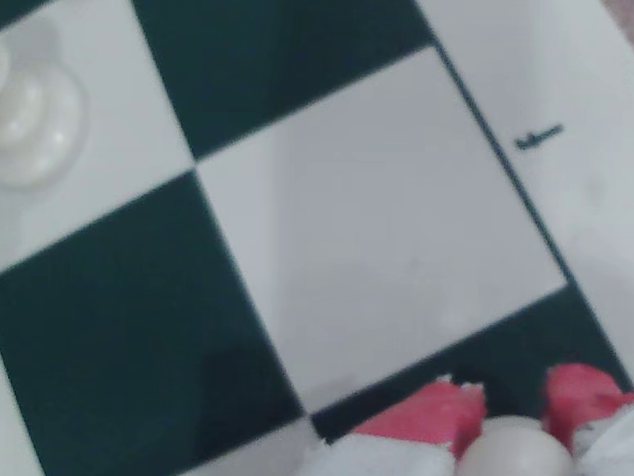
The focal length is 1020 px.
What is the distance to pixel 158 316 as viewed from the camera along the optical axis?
134 millimetres

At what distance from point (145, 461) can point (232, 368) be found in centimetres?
1.7

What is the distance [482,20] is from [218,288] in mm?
52

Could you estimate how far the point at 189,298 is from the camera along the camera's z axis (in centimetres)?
13.4

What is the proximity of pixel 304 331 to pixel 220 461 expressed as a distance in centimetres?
2.0

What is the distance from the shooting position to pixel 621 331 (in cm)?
12.2

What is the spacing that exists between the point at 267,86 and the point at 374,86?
0.015 m

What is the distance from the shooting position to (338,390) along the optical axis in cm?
12.7

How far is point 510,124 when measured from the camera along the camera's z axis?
0.435 ft

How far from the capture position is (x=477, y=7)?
0.138 m

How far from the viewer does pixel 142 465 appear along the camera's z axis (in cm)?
12.8

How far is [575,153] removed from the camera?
130mm

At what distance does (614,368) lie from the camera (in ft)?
0.397

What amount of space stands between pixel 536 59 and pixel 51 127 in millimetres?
69

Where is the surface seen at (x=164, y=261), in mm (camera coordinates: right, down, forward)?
(-21, 3, 136)

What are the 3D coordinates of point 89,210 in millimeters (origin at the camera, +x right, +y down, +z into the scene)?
(-32, -4, 140)

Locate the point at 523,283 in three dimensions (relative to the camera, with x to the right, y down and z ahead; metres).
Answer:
(0.026, 0.006, 0.126)
